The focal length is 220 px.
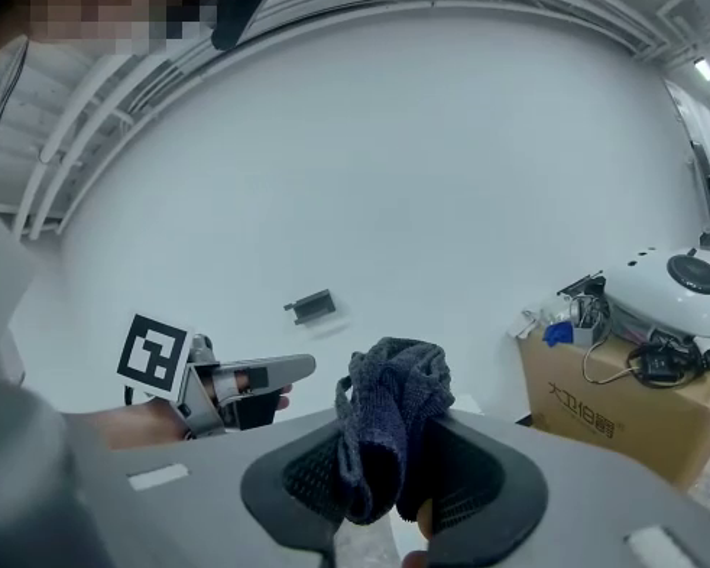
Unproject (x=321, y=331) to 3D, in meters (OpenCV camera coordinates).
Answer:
(-0.145, 0.202, 0.929)

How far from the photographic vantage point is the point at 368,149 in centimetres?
86.6

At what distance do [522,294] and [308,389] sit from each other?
1077 millimetres

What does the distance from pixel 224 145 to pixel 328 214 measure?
0.690 m

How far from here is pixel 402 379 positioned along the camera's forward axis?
3.51 inches

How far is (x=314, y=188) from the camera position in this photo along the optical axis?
902 millimetres

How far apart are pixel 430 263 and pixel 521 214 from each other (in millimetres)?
497

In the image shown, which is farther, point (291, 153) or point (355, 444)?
point (291, 153)

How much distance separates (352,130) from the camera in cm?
87.1

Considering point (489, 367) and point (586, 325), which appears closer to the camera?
point (586, 325)

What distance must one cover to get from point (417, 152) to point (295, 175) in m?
0.529

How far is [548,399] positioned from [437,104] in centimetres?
142.8

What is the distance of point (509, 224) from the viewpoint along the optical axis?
0.795 m

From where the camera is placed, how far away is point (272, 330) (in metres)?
0.959

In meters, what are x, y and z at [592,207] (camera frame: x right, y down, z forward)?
(1.221, -0.443, 0.711)

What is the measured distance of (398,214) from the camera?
862mm

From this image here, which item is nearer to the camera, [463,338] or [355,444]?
[355,444]

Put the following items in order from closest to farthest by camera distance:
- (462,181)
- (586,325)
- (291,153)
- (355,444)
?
1. (355,444)
2. (586,325)
3. (462,181)
4. (291,153)

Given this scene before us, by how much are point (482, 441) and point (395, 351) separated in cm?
5.5

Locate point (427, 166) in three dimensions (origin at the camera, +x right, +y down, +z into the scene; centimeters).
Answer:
(29.0, -50.5, 83.6)

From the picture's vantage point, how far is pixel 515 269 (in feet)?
2.621

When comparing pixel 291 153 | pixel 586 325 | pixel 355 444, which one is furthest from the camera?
pixel 291 153

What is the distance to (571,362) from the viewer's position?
17.82 inches
